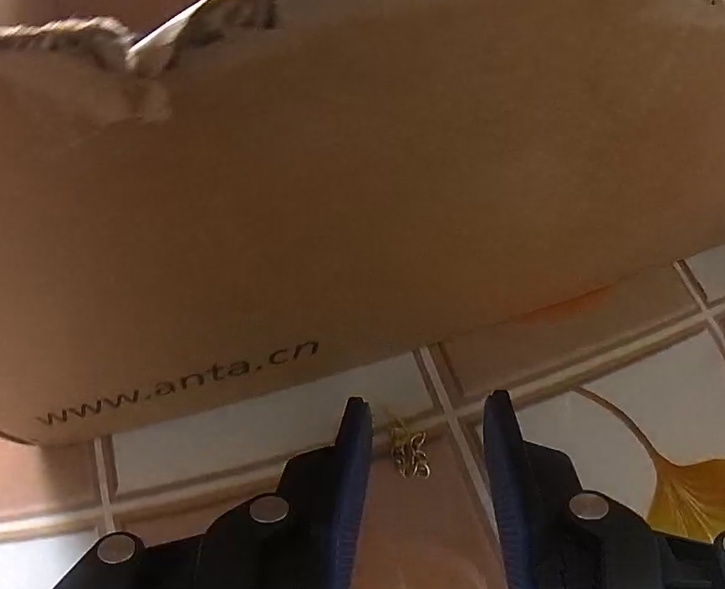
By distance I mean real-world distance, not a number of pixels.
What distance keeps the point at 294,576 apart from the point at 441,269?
0.219 ft

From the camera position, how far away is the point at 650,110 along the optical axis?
7.9cm

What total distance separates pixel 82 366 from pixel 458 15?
0.306ft

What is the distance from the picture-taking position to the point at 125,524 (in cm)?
11.6

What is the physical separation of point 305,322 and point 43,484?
0.095 metres

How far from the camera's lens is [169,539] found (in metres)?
0.114

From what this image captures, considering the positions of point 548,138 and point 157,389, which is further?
point 157,389

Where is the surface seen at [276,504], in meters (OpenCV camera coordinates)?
(-0.015, 0.035, 0.081)

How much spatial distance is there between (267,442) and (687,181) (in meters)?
0.127

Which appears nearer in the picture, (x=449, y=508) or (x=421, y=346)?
(x=449, y=508)

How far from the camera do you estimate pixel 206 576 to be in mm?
66

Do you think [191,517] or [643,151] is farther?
[191,517]

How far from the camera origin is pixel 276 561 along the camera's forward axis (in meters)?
0.073

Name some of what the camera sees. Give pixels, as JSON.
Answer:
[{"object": "small gold chain", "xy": [409, 452]}]

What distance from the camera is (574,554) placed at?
6.9cm

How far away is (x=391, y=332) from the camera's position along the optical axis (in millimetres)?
126

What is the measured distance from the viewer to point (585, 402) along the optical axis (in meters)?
0.131

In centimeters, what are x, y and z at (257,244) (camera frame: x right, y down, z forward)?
(-1.7, -0.8, 8.1)
